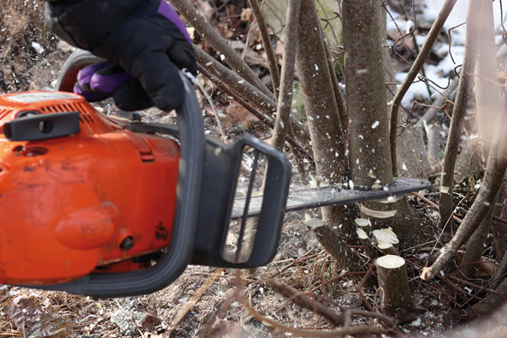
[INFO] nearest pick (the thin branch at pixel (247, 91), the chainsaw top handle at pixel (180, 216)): chainsaw top handle
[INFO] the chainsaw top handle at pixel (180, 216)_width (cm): 22
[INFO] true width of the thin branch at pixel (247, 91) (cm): 3
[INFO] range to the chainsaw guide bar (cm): 74
